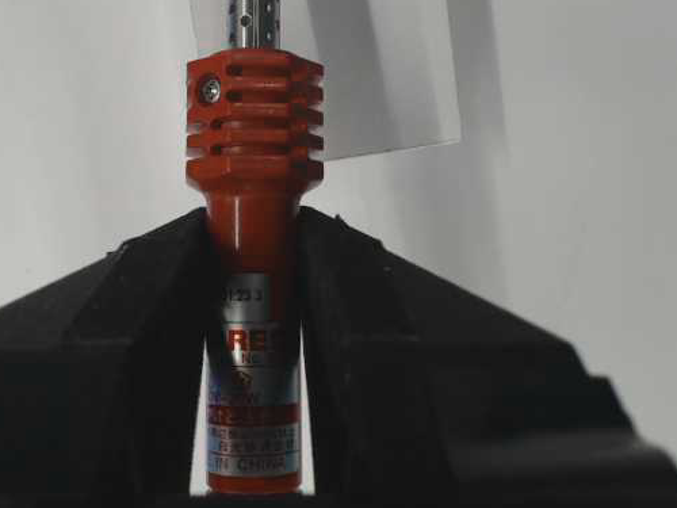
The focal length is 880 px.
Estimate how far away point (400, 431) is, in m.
0.072
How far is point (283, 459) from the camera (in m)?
0.141
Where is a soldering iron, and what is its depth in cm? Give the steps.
Pixel: (252, 121)
Edge pixels: (187, 179), (320, 179)
Size in pixels = 320 - 187 = 133 px
True size ≈ 2.3 cm
Depth = focal length * true size / size in pixels = 880 * 2.3 / 133 = 15.2 cm
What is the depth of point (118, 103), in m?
0.208
